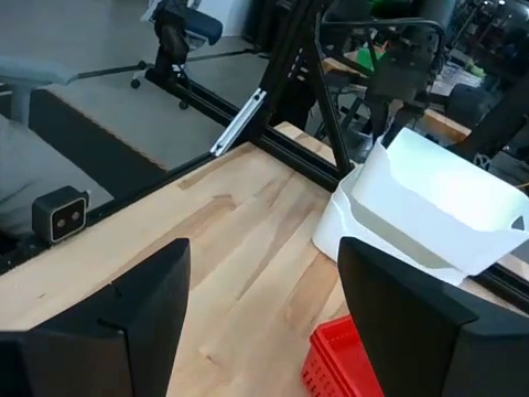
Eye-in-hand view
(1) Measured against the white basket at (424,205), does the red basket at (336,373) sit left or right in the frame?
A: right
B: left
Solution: B
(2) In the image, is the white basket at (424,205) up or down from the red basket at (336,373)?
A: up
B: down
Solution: A
